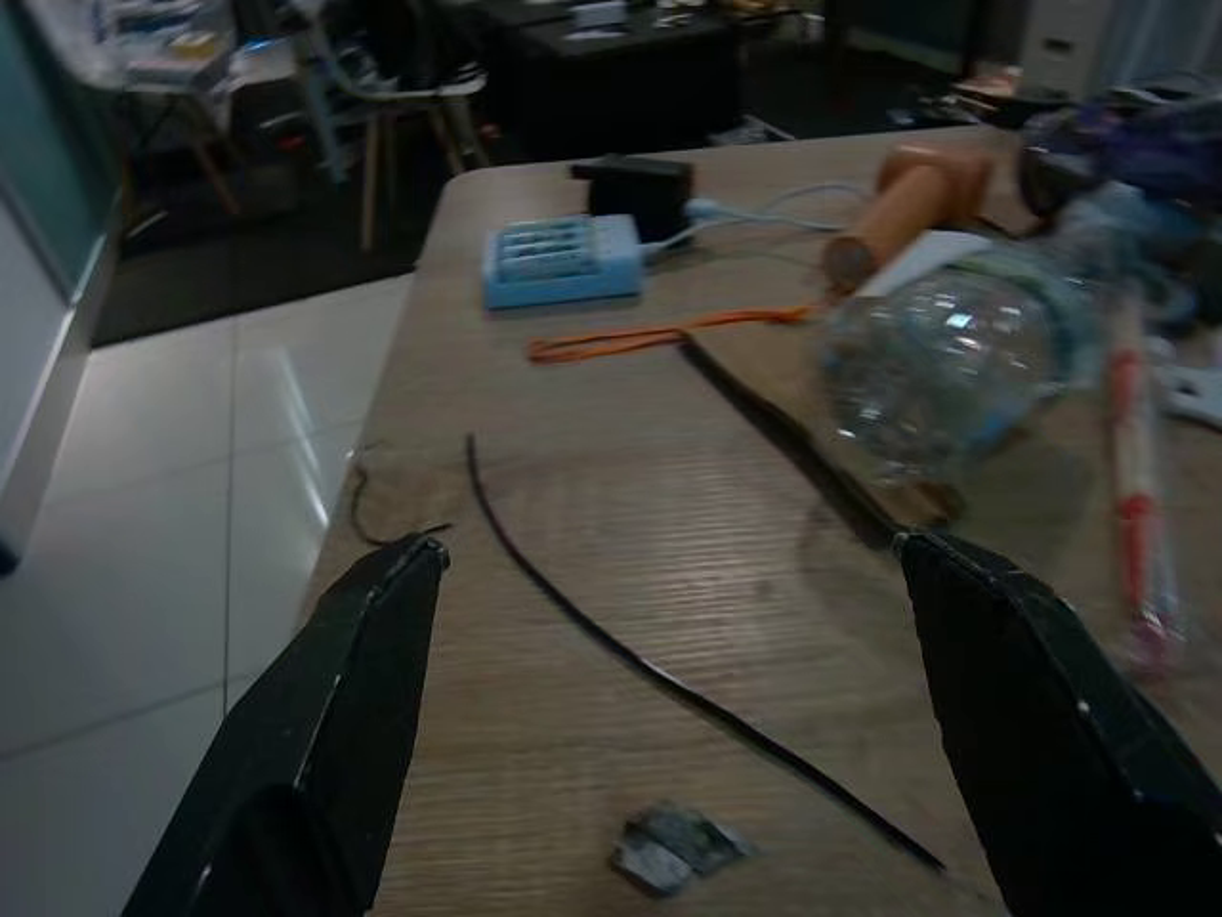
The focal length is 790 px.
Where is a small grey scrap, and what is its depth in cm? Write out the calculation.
Location: (671, 849)
Endpoints: (625, 825), (712, 873)
Size in pixels = sqrt((712 - 625)**2 + (873 - 825)**2) = 99 px
True size ~ 2.3 cm
Depth = focal length * true size / size in pixels = 790 * 2.3 / 99 = 18.4 cm
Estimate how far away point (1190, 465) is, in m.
0.274
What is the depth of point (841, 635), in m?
0.230
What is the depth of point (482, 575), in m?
0.258
